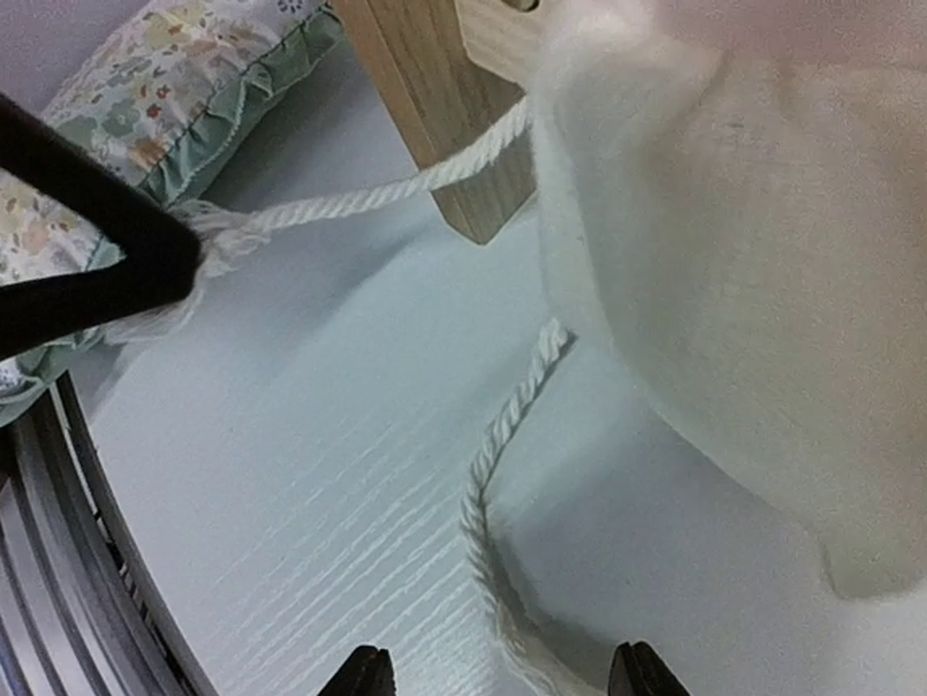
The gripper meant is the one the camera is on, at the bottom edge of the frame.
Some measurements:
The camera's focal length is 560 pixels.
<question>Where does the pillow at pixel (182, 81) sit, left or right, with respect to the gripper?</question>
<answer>left</answer>
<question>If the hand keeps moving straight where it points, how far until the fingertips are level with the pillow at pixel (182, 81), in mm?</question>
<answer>128</answer>
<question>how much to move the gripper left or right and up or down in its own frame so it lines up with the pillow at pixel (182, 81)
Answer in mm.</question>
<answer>left 114, up 118</answer>
